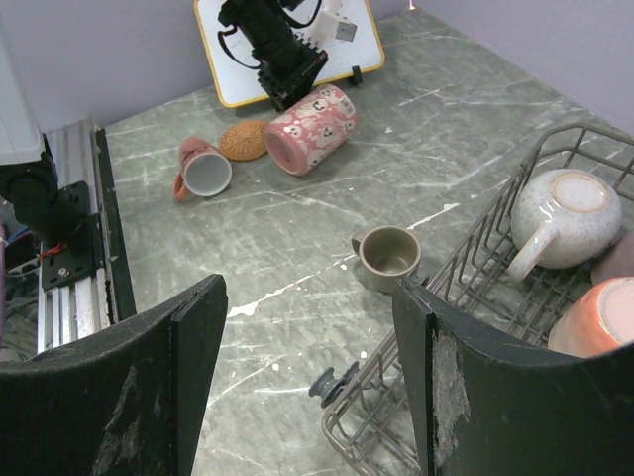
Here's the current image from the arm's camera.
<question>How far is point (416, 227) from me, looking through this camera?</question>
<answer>19.7 inches</answer>
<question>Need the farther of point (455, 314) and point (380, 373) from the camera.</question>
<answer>point (380, 373)</answer>
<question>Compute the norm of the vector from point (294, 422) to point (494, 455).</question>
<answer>13.8 inches</answer>
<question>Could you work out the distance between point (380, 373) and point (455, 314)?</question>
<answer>10.8 inches</answer>
